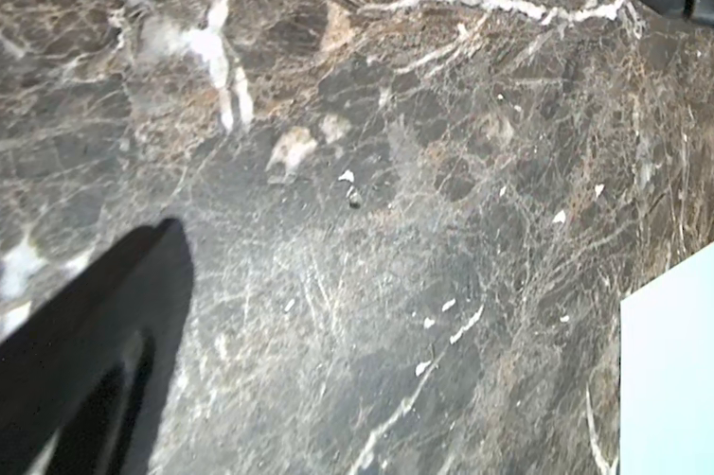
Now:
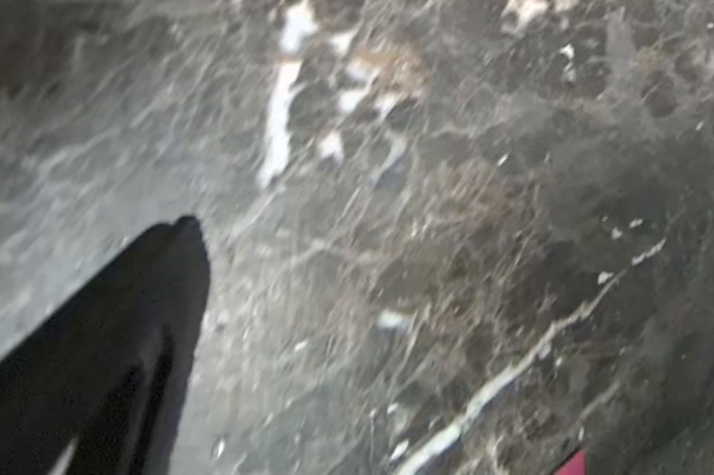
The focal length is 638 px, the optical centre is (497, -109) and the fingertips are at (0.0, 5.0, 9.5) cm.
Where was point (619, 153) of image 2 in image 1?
[421, 248]
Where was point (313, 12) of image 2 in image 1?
[37, 247]
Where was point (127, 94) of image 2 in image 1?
out of view
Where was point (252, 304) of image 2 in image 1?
out of view
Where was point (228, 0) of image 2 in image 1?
out of view
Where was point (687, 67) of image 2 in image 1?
[480, 143]
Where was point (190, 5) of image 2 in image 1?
out of view
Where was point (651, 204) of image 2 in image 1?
[463, 281]
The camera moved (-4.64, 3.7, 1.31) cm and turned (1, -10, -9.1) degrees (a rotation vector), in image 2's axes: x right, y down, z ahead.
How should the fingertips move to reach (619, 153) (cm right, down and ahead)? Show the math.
Match in image 1: (421, 248)
Lens distortion: small
With the camera's turn undone = (421, 248) rotated by (-1, 10, 9.1) degrees = (476, 250)
Shift in x = 476 − 619 = -143 px
Pixels from centre = 476 − 497 = -21 px
Depth = (focal length × move right − pixels from centre × move ahead) / shift = (638 × (-4.64) − (-21) × 1.31) / (-143) = (-2960.32 − (-27.51)) / (-143) = -2932.81 / (-143) = 20.5 cm
Right of the camera ≈ 3.9 cm
Down from the camera ≈ 7.9 cm
Offset = (right, down, depth) − fingertips = (3.9, 7.9, 20.5) − (0.0, 5.0, 9.5) = (3.9, 2.9, 11.0) cm
Between the fingers? no
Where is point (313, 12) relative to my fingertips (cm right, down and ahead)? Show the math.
Match in image 1: (37, 247)
Lens distortion: small
With the camera's turn undone = (37, 247) rotated by (-1, 10, 9.1) degrees = (141, 161)
Shift in x = 141 − 313 = -172 px
Pixels from centre = 141 − 497 = -356 px
Depth = (focal length × move right − pixels from centre × move ahead) / shift = (638 × (-4.64) − (-356) × 1.31) / (-172) = (-2960.32 − (-466.36)) / (-172) = -2493.96 / (-172) = 14.5 cm
Right of the camera ≈ -4.2 cm
Down from the camera ≈ 2.6 cm
Offset = (right, down, depth) − fingertips = (-4.2, 2.6, 14.5) − (0.0, 5.0, 9.5) = (-4.2, -2.4, 5.0) cm
Between the fingers? no
